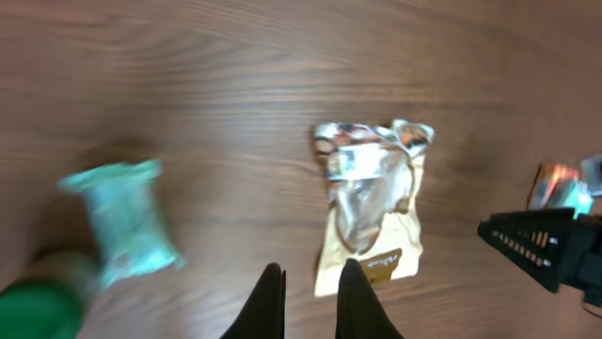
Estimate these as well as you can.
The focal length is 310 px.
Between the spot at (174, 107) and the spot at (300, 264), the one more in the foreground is the spot at (174, 107).
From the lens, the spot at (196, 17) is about 0.308 metres away.
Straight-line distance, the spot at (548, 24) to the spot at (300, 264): 0.504 metres.
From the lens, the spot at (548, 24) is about 0.450 metres away.
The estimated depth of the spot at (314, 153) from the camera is 0.368 metres.
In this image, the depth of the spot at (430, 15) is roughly 0.387 metres.
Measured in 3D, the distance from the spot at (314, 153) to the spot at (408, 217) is 0.158 metres.
